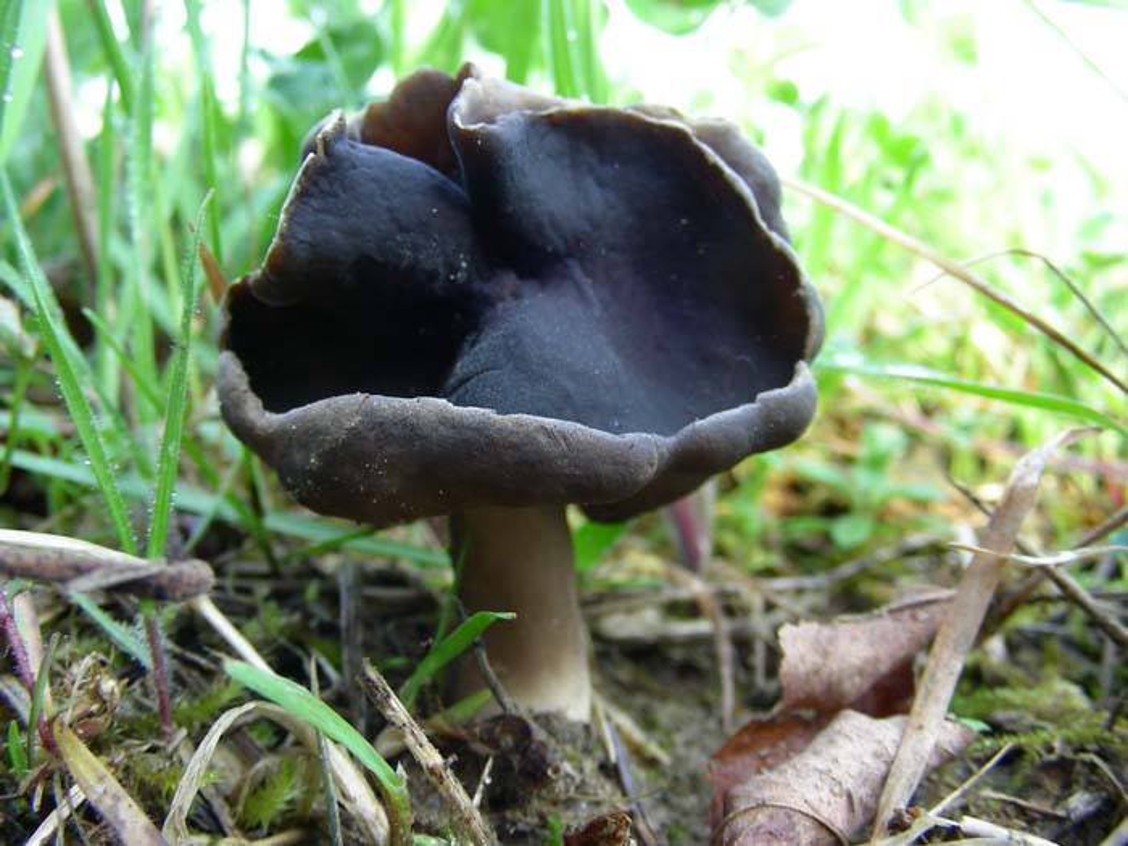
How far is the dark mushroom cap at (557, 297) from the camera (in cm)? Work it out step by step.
Endpoints: (224, 309), (822, 309)
Real span ≈ 5.1 cm
Span in pixels = 822 − 224 = 598 px
Focal length ≈ 1240 px
Distance from the camera = focal length × real span ÷ span in pixels = 1240 × 5.1 ÷ 598 = 10.6 cm
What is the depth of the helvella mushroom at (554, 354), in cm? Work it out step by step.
Endpoints: (675, 111), (365, 524)
Real span ≈ 4.4 cm
Span in pixels = √((675 − 365)² + (524 − 111)²) = 516 px
Distance from the camera = focal length × real span ÷ span in pixels = 1240 × 4.4 ÷ 516 = 10.6 cm
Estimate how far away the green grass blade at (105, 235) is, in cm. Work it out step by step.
Endpoints: (107, 83), (109, 394)
Real span ≈ 4.2 cm
Span in pixels = √((109 − 107)² + (394 − 83)²) = 311 px
Distance from the camera = focal length × real span ÷ span in pixels = 1240 × 4.2 ÷ 311 = 16.7 cm
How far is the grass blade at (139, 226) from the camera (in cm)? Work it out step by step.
Endpoints: (139, 41), (141, 367)
Real span ≈ 4.3 cm
Span in pixels = √((141 − 139)² + (367 − 41)²) = 326 px
Distance from the camera = focal length × real span ÷ span in pixels = 1240 × 4.3 ÷ 326 = 16.4 cm
